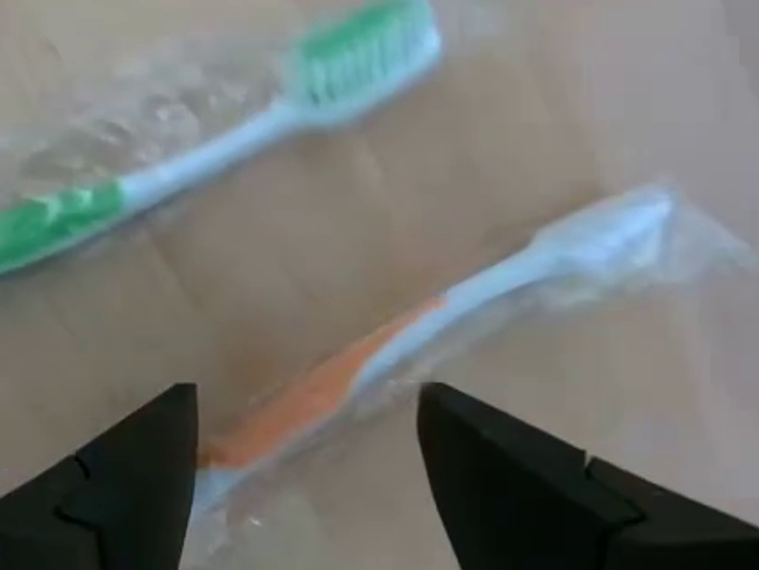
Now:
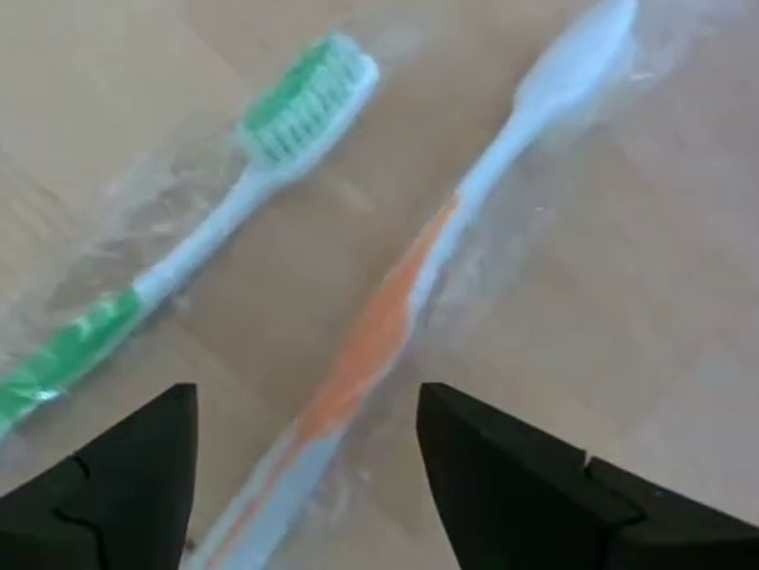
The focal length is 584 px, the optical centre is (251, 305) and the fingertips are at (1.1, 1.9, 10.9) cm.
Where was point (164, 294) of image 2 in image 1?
[152, 202]
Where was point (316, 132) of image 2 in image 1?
[364, 85]
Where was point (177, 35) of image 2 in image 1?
out of view
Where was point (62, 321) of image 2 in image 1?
[28, 194]
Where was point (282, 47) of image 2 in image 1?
out of view
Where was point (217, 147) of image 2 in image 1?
[256, 63]
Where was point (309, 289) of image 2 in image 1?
[300, 246]
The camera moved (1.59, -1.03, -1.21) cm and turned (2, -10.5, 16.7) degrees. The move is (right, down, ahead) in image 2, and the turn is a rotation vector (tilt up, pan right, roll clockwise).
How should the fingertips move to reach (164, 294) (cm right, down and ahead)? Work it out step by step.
In image 1: (152, 202)
Lens distortion: small
Corrected for the turn = (152, 202) rotated by (-2, 10.5, -16.7) degrees = (237, 241)
Disparity in x = 237 - 164 = 73 px
Pixels from centre = 237 - 251 = -14 px
Depth = (focal length × move right - pixels from centre × move ahead) / disparity = (584 × 1.59 - (-14) × (-1.21)) / 73 = (928.56 - 16.94) / 73 = 911.62 / 73 = 12.5 cm
Right of the camera = (x - centre x) × depth / focal length = (164 - 251) × 12.5 / 584 = -1.9 cm
Down from the camera = (y - centre y) × depth / focal length = (294 - 305) × 12.5 / 584 = -0.2 cm
Offset = (right, down, depth) - fingertips = (-1.9, -0.2, 12.5) - (1.1, 1.9, 10.9) = (-3.0, -2.1, 1.6) cm
Between the fingers? no
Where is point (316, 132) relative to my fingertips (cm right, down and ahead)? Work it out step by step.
In image 1: (364, 85)
Lens distortion: small
Corrected for the turn = (364, 85) rotated by (-2, 10.5, -16.7) degrees = (407, 59)
Disparity in x = 407 - 316 = 91 px
Pixels from centre = 407 - 251 = 156 px
Depth = (focal length × move right - pixels from centre × move ahead) / disparity = (584 × 1.59 - 156 × (-1.21)) / 91 = (928.56 - (-188.76)) / 91 = 1117.32 / 91 = 12.3 cm
Right of the camera = (x - centre x) × depth / focal length = (316 - 251) × 12.3 / 584 = 1.4 cm
Down from the camera = (y - centre y) × depth / focal length = (132 - 305) × 12.3 / 584 = -3.6 cm
Offset = (right, down, depth) - fingertips = (1.4, -3.6, 12.3) - (1.1, 1.9, 10.9) = (0.3, -5.5, 1.4) cm
Between the fingers? no
